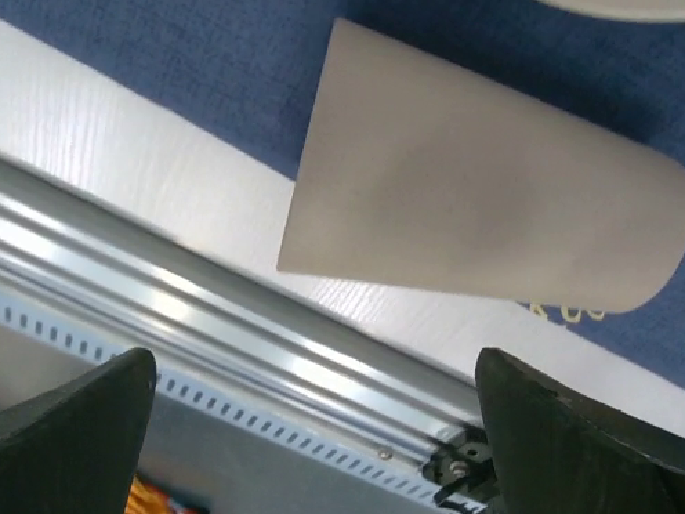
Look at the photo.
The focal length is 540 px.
(1) So how far away from us is the point at <314, 120> in this picture? I need it in cm.
Solution: 15.3 cm
(2) How much distance lies between the point at <326, 317> and the point at <478, 333>, point to point? I need it in cm.
Solution: 8.6 cm
(3) Looking at this photo, what's the depth of the point at <478, 333>? I need it in cm.
Solution: 30.0 cm
(4) What is the distance between the point at <572, 72> and the point at <297, 60>, measured point to point? I need it in cm.
Solution: 10.2 cm
(5) The point at <314, 120> and the point at <374, 405>: distance? I need it in cm.
Solution: 25.3 cm
